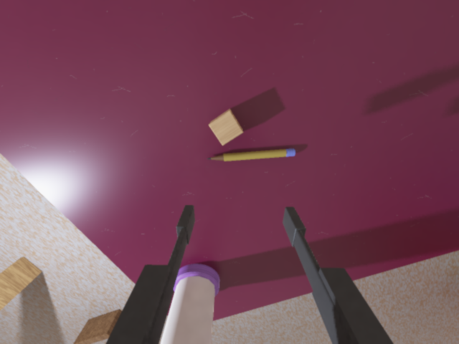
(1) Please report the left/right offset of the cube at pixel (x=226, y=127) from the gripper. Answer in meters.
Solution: 0.014m left
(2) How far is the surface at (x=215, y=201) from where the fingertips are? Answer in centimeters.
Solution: 12.6cm
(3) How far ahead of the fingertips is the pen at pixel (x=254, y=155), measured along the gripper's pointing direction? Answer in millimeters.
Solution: 98mm
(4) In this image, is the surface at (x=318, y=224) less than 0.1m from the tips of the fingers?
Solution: No
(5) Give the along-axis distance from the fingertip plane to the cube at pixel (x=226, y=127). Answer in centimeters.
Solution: 7.8cm
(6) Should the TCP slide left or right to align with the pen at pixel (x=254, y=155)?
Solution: Right
